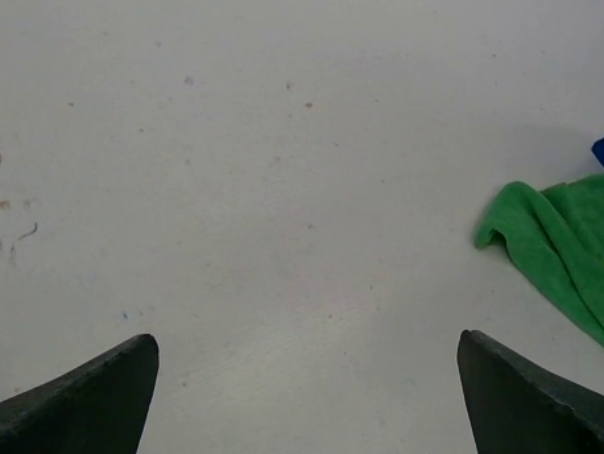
Question: What is the Euclidean distance between the spot at (325, 269) and the spot at (530, 137)? Give it in m.
Answer: ~0.288 meters

Question: What is the Euclidean distance between the spot at (446, 149) and the spot at (331, 79)? Give it in m.
Answer: ~0.131 meters

Question: What is the Euclidean distance between the spot at (385, 104) and the spot at (37, 199)? Give it in m.
Answer: ~0.316 meters

Question: Does the camera see the spot at (530, 137) from a shorter distance than the spot at (133, 417)? Reply YES or NO.
Answer: NO

